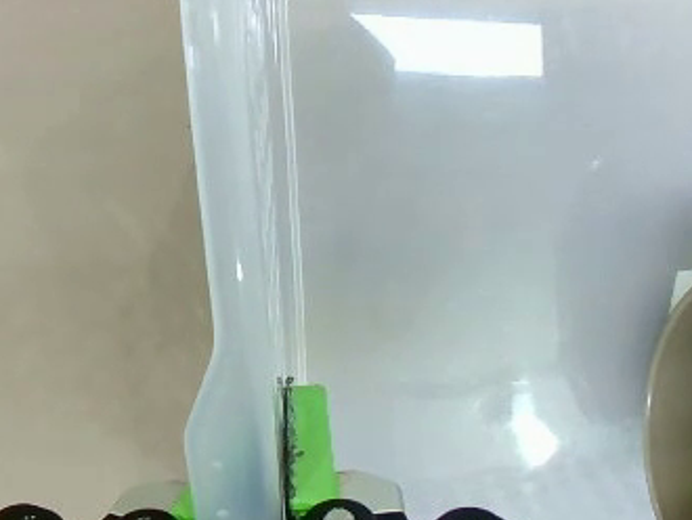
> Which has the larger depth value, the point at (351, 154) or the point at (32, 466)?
the point at (32, 466)
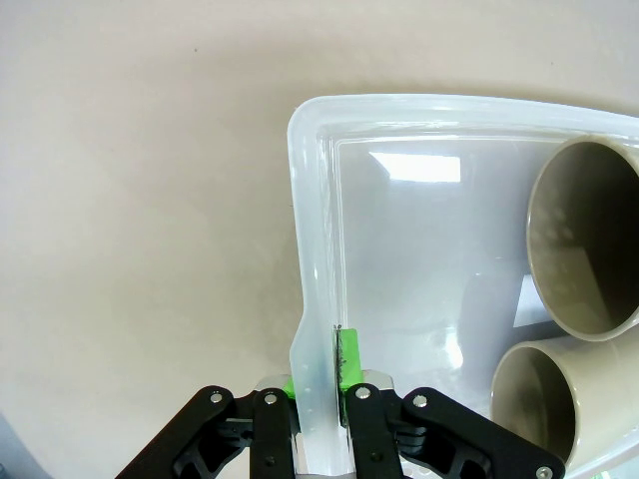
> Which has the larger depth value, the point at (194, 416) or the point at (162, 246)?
the point at (162, 246)
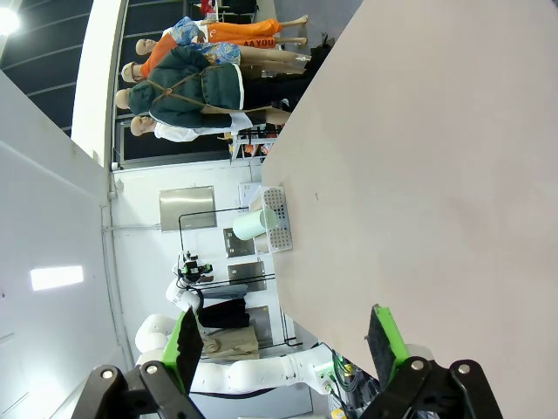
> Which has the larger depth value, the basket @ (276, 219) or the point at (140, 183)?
the point at (140, 183)
